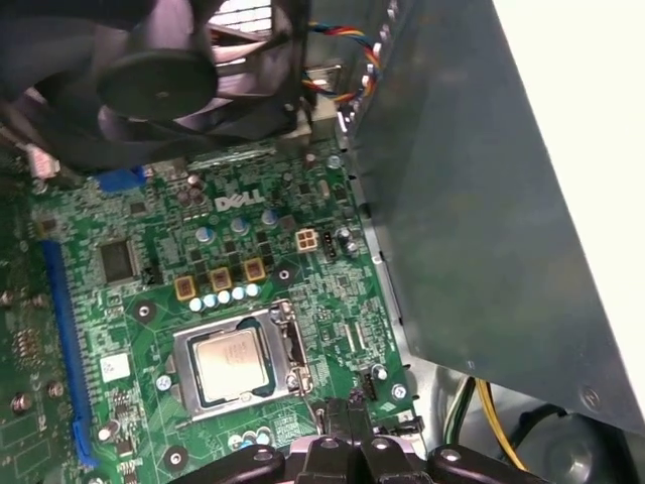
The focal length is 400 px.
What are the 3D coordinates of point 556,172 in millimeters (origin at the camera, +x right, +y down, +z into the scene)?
(52, -16, 87)

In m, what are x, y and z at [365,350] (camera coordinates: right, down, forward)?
(0.023, 0.056, 0.217)

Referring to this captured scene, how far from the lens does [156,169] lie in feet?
0.70

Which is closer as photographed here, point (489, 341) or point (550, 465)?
point (489, 341)

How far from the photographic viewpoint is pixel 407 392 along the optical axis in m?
0.21

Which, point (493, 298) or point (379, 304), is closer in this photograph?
point (493, 298)

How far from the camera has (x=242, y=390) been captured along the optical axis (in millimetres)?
202

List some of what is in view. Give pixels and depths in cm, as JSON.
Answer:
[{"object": "cpu", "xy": [234, 364], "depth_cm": 20.3}, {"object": "grey power-supply box", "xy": [484, 202], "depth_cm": 11.8}, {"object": "black fan", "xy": [172, 82], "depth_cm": 12.2}]

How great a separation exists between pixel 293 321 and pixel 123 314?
0.291 feet

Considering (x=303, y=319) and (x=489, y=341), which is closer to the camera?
(x=489, y=341)

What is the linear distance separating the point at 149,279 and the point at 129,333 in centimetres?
3.0

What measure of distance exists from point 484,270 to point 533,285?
24 millimetres

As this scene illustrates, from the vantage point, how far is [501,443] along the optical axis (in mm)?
184

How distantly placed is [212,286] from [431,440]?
0.484ft

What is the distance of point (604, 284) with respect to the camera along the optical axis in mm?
84

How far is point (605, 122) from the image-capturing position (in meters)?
0.09

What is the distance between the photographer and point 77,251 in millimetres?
208

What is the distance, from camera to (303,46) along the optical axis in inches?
4.79
